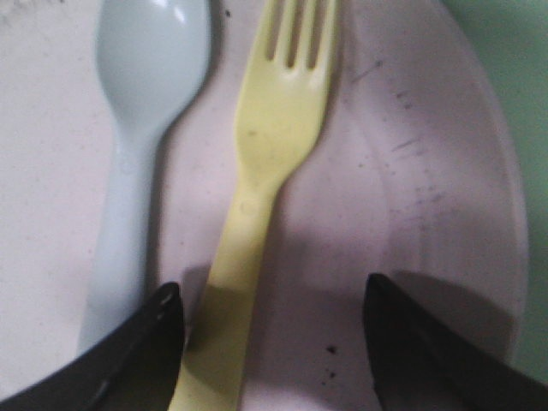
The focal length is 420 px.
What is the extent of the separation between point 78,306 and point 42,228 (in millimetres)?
26

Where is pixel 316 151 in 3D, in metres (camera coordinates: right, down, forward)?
(0.013, -0.013, 0.123)

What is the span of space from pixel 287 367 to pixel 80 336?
2.49 inches

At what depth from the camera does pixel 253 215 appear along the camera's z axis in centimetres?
11.8

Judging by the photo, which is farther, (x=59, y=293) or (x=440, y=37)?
(x=59, y=293)

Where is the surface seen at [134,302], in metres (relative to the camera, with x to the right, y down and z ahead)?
(-0.040, 0.031, 0.123)

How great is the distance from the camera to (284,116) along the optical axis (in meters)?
0.120

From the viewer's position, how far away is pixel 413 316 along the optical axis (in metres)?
0.089

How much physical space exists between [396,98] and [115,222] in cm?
8.6

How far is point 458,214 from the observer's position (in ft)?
0.363

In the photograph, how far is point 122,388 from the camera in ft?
0.233

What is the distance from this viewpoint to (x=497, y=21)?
0.121m

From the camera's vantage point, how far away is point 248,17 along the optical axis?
0.387 ft

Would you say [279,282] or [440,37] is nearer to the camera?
[440,37]

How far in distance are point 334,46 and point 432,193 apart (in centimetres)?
4.8

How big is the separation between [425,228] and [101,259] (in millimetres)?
92

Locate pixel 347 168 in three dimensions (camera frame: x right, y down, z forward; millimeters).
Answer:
(22, -8, 123)

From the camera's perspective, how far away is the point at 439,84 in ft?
0.345

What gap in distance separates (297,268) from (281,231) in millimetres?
12

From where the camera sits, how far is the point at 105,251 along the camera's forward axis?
0.122m
